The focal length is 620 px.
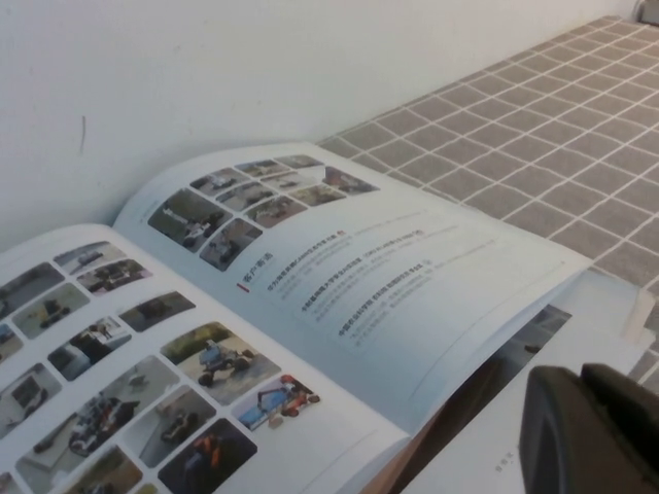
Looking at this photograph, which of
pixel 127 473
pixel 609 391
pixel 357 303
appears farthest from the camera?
pixel 357 303

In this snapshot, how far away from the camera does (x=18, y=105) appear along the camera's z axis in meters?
0.41

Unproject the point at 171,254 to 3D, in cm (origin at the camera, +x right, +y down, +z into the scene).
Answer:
(-11.0, 0.0, 44.2)

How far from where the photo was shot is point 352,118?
0.64m

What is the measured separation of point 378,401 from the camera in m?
0.34

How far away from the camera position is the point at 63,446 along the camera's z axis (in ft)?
1.02

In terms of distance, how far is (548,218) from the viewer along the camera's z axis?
53.8cm

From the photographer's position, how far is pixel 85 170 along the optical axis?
46.8 cm

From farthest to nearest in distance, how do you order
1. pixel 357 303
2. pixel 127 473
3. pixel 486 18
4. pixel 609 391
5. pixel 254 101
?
pixel 486 18 > pixel 254 101 > pixel 357 303 > pixel 127 473 > pixel 609 391

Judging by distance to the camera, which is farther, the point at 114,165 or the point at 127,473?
the point at 114,165

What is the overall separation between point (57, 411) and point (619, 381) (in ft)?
0.98

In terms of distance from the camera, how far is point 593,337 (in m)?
0.40

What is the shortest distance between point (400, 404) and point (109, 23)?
1.037ft

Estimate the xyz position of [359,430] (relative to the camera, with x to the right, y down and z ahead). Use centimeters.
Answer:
(1.7, 9.0, 31.9)

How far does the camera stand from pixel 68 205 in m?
0.47

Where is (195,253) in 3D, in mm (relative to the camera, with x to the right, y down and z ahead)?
(-92, -1, 436)

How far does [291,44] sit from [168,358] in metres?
0.32

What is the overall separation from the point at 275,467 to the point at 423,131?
1.558ft

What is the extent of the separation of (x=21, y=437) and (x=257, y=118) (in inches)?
13.10

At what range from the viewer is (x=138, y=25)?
0.44 metres

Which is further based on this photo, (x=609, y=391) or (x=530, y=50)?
(x=530, y=50)

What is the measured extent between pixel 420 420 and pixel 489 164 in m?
0.36

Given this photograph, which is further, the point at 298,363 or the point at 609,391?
the point at 298,363
